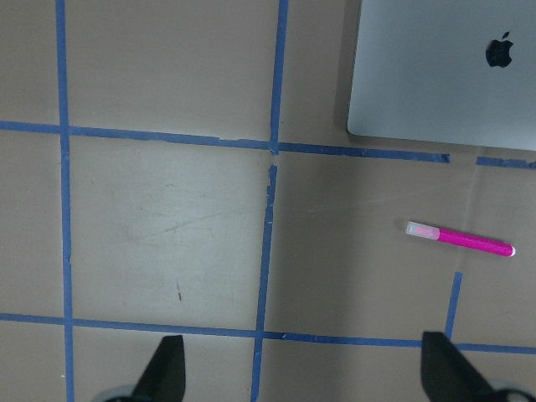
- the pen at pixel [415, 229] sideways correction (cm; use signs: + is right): 15.8
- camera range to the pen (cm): 46.1
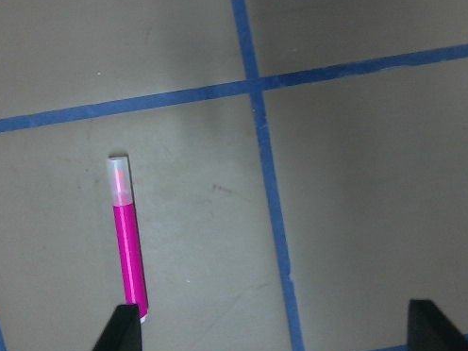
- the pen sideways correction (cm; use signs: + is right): -10.5
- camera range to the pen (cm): 33.6
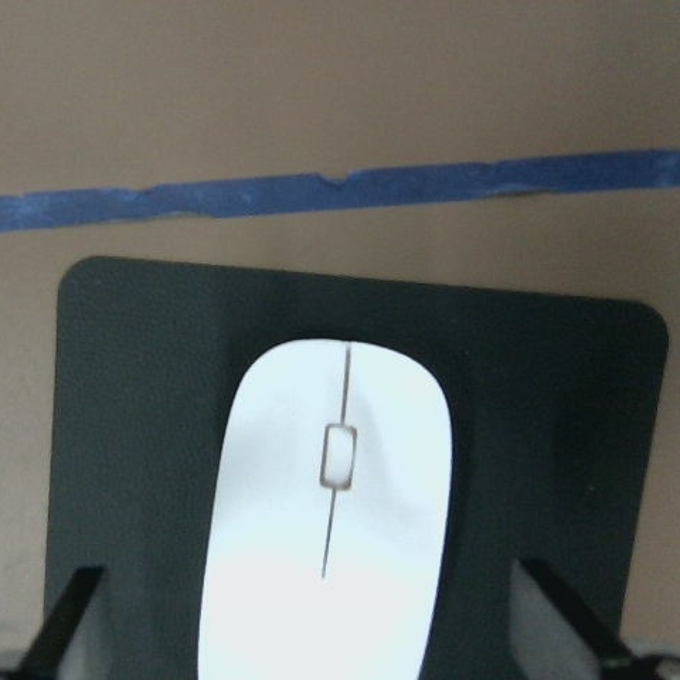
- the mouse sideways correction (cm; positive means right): 0.7
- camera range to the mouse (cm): 17.0
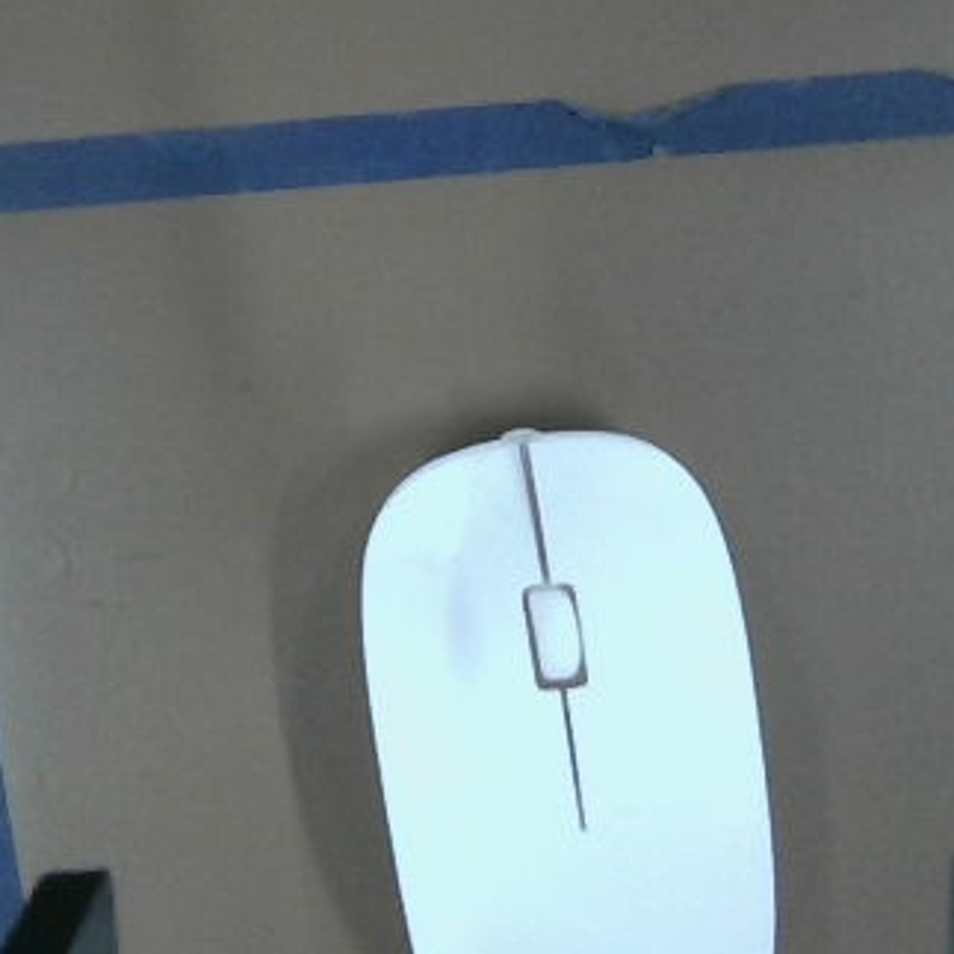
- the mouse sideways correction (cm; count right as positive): 0.8
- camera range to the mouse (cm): 19.9
